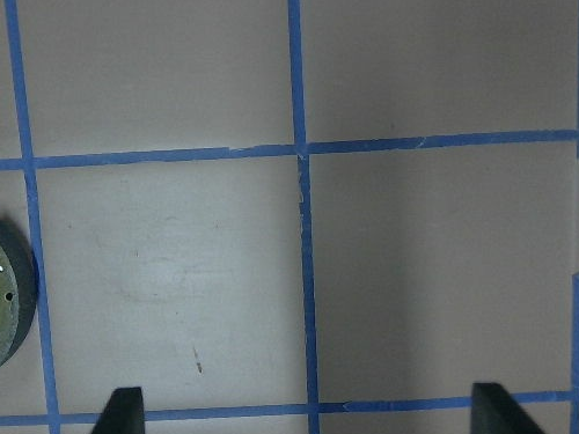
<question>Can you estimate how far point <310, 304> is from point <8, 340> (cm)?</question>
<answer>Somewhere around 26.8 cm.</answer>
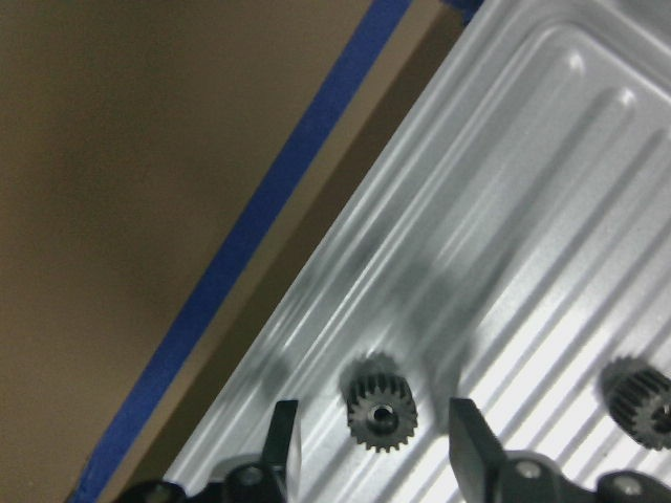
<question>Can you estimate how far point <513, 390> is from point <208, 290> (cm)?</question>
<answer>Somewhere around 10.2 cm.</answer>
